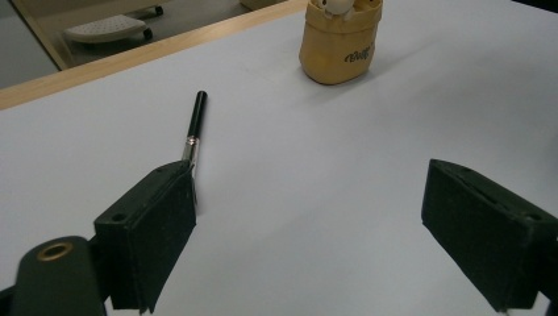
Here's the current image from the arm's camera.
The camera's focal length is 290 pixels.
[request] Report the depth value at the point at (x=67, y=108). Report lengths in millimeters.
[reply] 314 mm
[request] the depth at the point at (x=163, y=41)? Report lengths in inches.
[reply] 17.8 in
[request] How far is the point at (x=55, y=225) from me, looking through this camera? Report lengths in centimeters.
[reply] 21.9 cm
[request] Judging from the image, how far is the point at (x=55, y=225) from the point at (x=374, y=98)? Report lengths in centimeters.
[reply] 31.2 cm
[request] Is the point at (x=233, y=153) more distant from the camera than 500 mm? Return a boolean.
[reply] false
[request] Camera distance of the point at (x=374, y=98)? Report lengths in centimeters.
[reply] 30.7 cm
